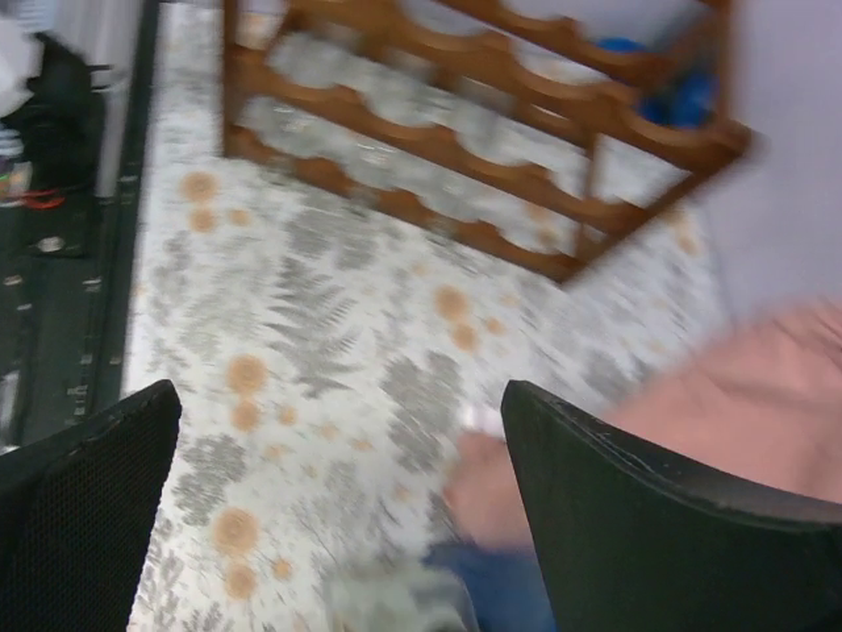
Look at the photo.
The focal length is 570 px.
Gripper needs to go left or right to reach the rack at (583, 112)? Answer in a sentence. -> To bring the tool in line with the rack, nudge it right.
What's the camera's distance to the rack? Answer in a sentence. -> In this image, the depth of the rack is roughly 446 millimeters.
